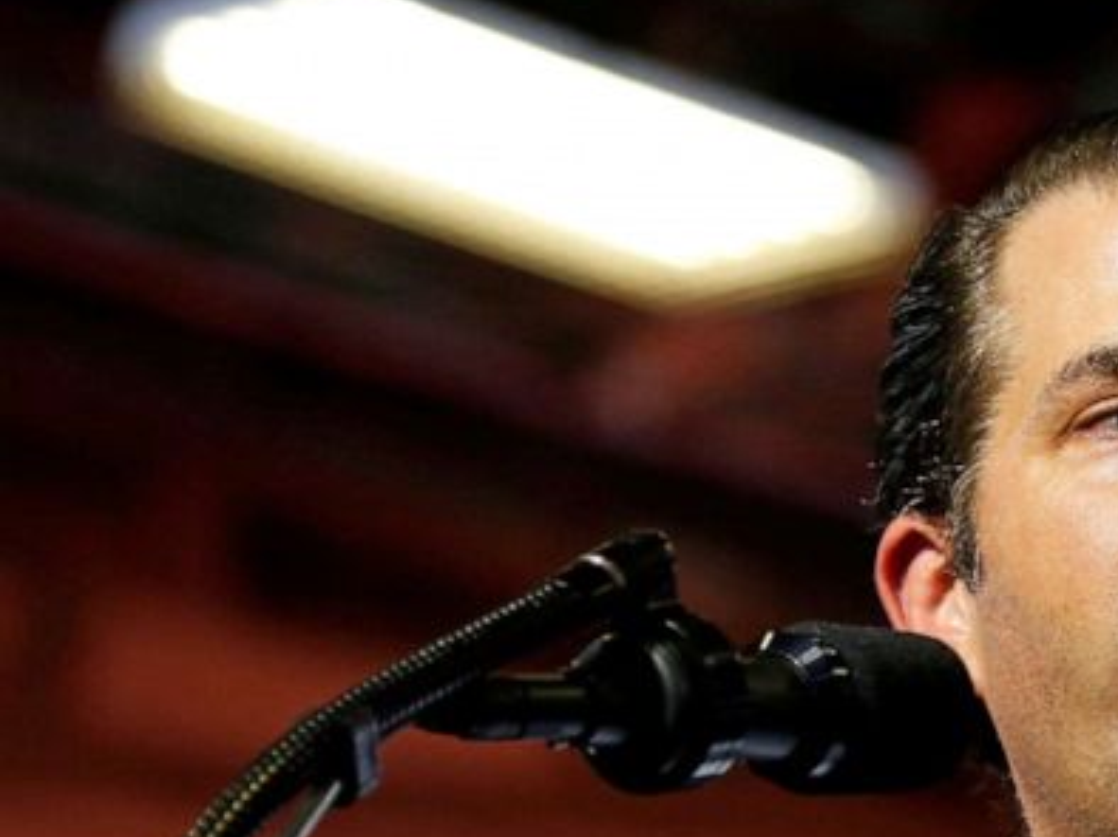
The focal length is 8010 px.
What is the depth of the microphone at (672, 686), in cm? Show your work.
Opposite edges: (415, 722), (990, 722)
Real size across the line of sight ≈ 19.0 cm
Apparent size = 990 - 415 = 575 px
Distance from the camera = focal length * real size / apparent size = 8010 * 19.0 / 575 = 264.7 cm
